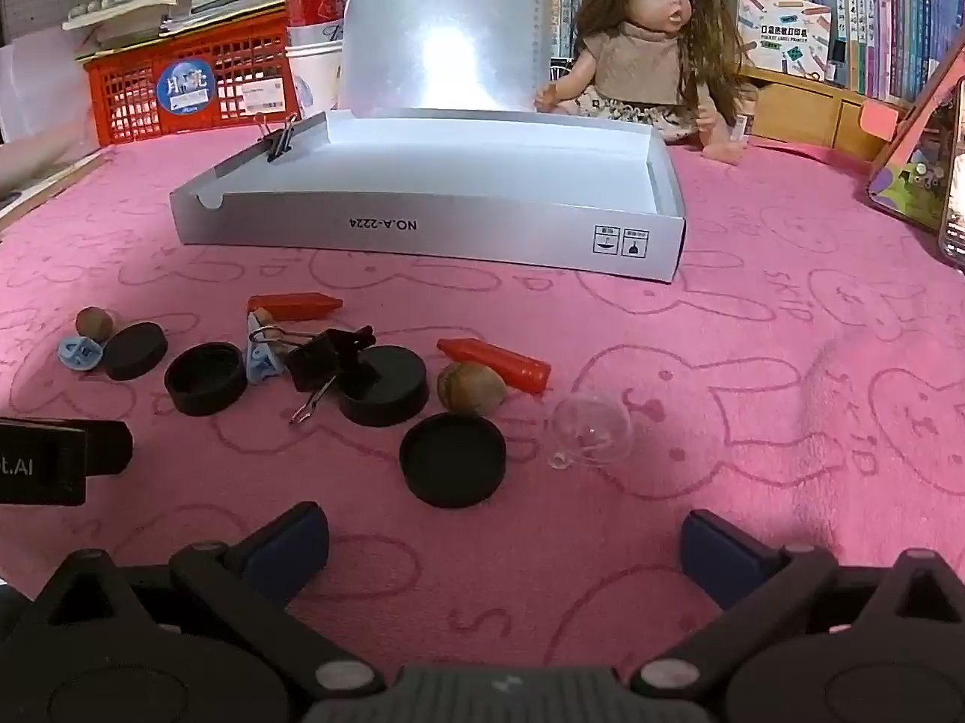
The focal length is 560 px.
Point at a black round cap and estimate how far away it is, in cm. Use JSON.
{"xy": [455, 456], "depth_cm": 17.6}
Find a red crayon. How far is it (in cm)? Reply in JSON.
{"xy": [525, 374], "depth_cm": 20.2}
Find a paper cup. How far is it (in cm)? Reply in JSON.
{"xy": [313, 64], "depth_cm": 50.5}
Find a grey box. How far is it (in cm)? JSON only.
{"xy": [476, 155], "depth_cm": 42.6}
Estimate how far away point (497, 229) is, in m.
0.272
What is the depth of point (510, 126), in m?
0.448
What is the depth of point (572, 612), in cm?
14.0
